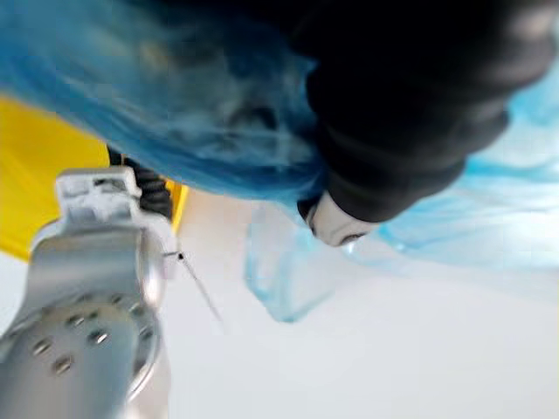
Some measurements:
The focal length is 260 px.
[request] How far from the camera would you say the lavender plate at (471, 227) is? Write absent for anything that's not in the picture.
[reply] absent
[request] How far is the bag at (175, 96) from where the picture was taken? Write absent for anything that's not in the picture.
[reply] Roughly 0.092 metres
